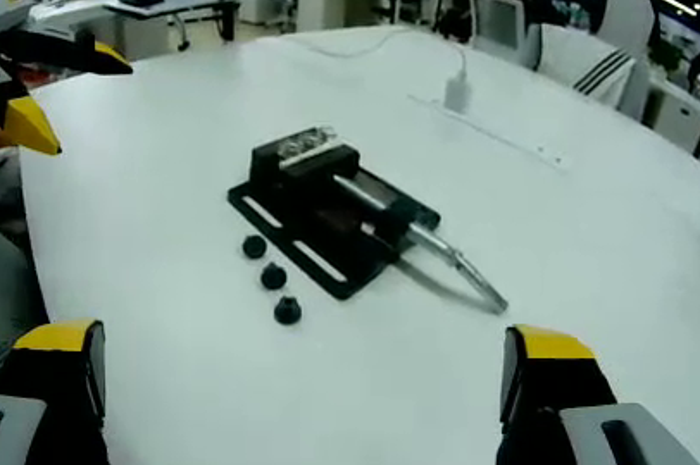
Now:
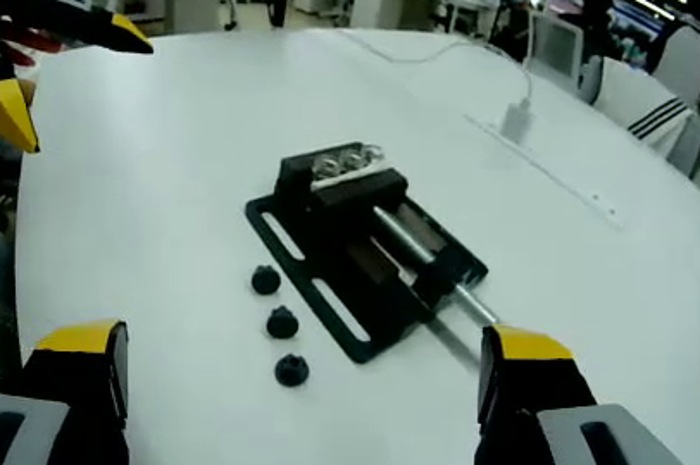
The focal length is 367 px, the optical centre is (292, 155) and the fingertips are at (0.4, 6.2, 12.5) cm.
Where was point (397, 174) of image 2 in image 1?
[349, 148]
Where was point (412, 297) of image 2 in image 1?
[379, 242]
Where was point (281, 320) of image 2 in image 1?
[271, 273]
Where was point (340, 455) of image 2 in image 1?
[339, 375]
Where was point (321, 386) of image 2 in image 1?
[313, 322]
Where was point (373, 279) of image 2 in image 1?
[340, 231]
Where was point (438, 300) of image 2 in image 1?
[399, 241]
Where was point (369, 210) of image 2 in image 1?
[330, 179]
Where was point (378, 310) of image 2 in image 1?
[349, 255]
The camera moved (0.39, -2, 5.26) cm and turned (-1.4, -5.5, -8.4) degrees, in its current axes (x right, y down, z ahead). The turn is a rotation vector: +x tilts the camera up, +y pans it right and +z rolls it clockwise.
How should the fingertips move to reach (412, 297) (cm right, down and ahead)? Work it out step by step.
In image 1: (379, 242)
Lens distortion: too large to triangulate
Depth ≈ 20.3 cm
Right of the camera ≈ 7.4 cm
Down from the camera ≈ 8.6 cm
From the fingertips = (right, down, depth) - fingertips = (7.4, 8.6, 20.3) - (0.4, 6.2, 12.5) = (7.0, 2.4, 7.8) cm
Would the fingertips close on that exact spot? no
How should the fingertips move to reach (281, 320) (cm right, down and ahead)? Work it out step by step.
In image 1: (271, 273)
Lens distortion: too large to triangulate
Depth ≈ 19.3 cm
Right of the camera ≈ -0.6 cm
Down from the camera ≈ 9.4 cm
From the fingertips = (right, down, depth) - fingertips = (-0.6, 9.4, 19.3) - (0.4, 6.2, 12.5) = (-1.0, 3.2, 6.8) cm
Would the fingertips close on that exact spot? no
